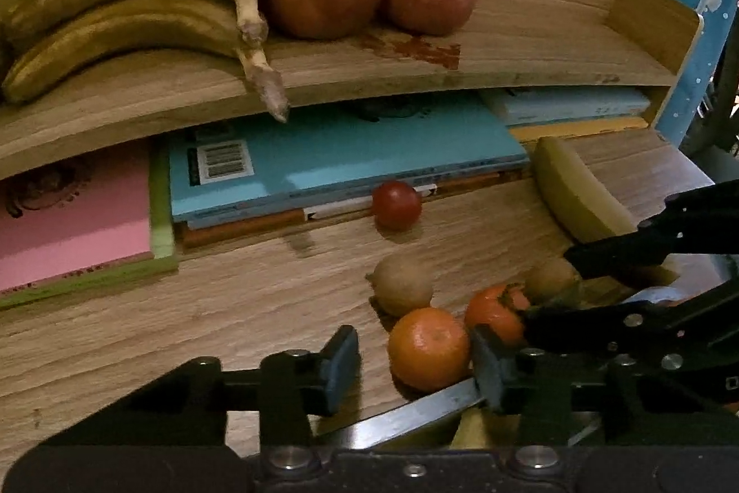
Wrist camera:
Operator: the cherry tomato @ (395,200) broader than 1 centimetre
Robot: Yes.
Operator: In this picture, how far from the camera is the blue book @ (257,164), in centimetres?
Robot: Approx. 20.2 centimetres.
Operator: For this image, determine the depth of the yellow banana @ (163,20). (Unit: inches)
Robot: Approx. 6.5 inches.
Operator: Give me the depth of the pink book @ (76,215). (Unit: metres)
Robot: Approx. 0.162 metres.
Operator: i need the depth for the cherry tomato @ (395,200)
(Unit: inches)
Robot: Approx. 8.3 inches.
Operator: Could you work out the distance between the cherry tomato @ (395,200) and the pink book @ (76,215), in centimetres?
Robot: Approx. 16.8 centimetres.
